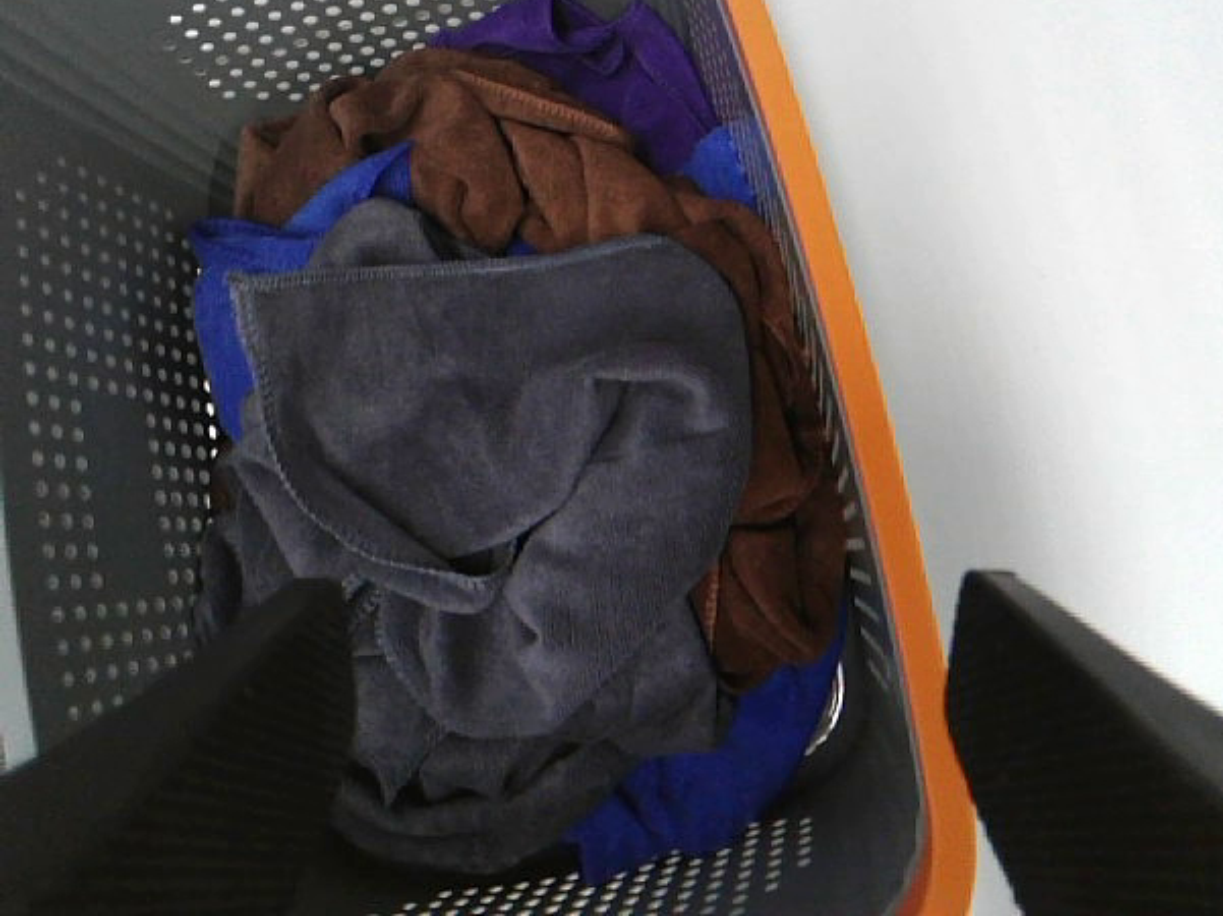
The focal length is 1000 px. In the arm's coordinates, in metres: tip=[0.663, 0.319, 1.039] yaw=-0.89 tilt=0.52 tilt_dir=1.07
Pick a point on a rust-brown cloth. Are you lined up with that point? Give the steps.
Rust-brown cloth: at (513, 157)
Going straight down, the gripper lands at: (773, 555)
Error right in the picture ~ -0.107 m
Error up in the picture ~ 0.156 m
Picture right, in the arm's axes = (cos(yaw), sin(yaw)) = (cos(-0.89), sin(-0.89)) = (0.629, -0.777)
Picture up, in the arm's axes = (-sin(yaw), cos(yaw)) = (0.777, 0.629)
Move = error right * picture right + error up * picture up = -0.107 * (0.629, -0.777) + 0.156 * (0.777, 0.629) = (0.054, 0.181) m
Target = tip + move = (0.663, 0.319) + (0.054, 0.181) = (0.717, 0.500) m
Distance to move = sqrt(0.054**2 + 0.181**2) = 0.189 m
Lined up (within 0.02 m)? 0.189 >= 0.02, so no
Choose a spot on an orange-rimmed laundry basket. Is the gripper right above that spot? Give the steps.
Orange-rimmed laundry basket: at (143, 45)
Going straight down, the gripper lands at: (773, 555)
Error right in the picture ~ -0.244 m
Error up in the picture ~ 0.191 m
Picture right, in the arm's axes = (cos(yaw), sin(yaw)) = (cos(-0.89), sin(-0.89)) = (0.629, -0.777)
Picture up, in the arm's axes = (-sin(yaw), cos(yaw)) = (0.777, 0.629)
Move = error right * picture right + error up * picture up = -0.244 * (0.629, -0.777) + 0.191 * (0.777, 0.629) = (-0.005, 0.310) m
Target = tip + move = (0.663, 0.319) + (-0.005, 0.310) = (0.658, 0.629) m
Distance to move = sqrt((-0.005)**2 + 0.310**2) = 0.310 m
Lined up (within 0.02 m)? 0.310 >= 0.02, so no
